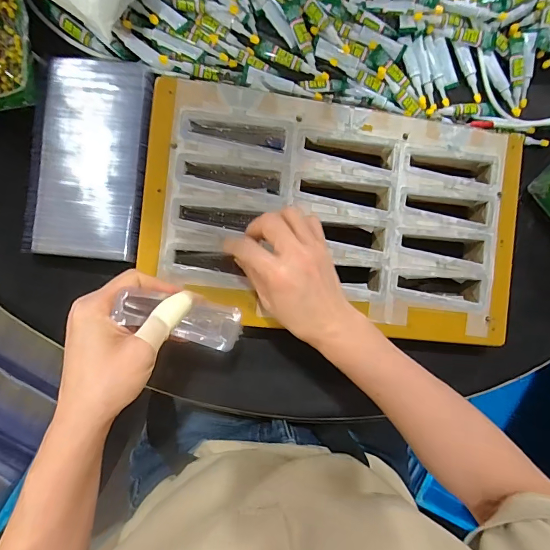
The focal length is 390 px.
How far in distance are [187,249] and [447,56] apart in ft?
1.208

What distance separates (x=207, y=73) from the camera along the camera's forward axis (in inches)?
15.26

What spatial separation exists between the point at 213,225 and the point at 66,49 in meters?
0.231

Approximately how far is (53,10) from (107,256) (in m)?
0.247

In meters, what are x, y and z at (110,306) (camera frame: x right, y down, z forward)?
(-0.113, 0.022, 0.265)

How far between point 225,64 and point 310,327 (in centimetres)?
28.6

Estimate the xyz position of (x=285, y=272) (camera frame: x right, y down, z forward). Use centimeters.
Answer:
(0.8, -0.2, 30.8)

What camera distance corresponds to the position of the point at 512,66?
0.454 m

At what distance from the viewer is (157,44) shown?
0.390 metres

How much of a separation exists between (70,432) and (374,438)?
0.377 metres

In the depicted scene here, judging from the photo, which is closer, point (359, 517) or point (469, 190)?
point (359, 517)

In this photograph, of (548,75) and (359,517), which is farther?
(548,75)

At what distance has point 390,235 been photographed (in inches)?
15.67

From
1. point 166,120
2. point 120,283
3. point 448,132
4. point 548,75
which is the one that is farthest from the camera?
point 548,75

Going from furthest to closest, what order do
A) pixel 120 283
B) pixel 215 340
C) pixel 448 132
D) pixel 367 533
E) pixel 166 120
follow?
pixel 448 132 → pixel 166 120 → pixel 215 340 → pixel 120 283 → pixel 367 533

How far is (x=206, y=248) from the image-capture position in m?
0.373

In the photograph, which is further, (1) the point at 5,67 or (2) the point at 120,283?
(1) the point at 5,67

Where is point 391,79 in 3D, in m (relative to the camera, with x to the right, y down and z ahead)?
(0.128, -0.216, 0.428)

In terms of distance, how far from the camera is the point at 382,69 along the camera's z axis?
0.427 meters

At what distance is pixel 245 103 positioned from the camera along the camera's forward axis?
0.377 meters

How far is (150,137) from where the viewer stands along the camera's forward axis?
365 millimetres

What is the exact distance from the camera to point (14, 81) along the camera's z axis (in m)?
0.371

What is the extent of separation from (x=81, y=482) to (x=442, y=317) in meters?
0.353
